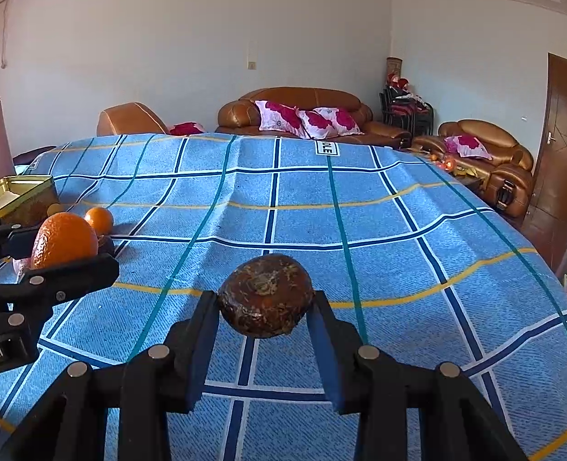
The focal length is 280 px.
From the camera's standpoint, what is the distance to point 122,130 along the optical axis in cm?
119.2

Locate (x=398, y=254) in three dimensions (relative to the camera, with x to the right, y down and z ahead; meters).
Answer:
(0.111, 0.023, 0.253)

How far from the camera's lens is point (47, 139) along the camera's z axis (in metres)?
1.734

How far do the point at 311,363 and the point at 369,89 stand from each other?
4326 mm

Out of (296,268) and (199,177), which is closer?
(296,268)

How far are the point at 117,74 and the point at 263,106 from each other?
1416 millimetres

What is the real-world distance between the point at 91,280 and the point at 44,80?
2727 millimetres

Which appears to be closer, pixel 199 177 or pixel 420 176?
pixel 420 176

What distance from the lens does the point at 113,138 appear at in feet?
1.502

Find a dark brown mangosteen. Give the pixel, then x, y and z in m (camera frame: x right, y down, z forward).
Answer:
[265,302], at (-0.007, 0.027, 0.104)

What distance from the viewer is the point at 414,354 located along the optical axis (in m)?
0.162

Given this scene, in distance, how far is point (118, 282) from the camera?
0.213 m

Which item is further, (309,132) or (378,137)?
(378,137)

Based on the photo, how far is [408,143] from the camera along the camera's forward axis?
3.133 metres

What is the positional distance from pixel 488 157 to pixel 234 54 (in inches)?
117.25

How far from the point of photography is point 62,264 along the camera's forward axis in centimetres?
10.0

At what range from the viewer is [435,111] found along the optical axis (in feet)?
11.143

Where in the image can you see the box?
[7, 197]

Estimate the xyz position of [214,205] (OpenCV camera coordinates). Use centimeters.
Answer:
(-8.7, -3.1, 34.7)
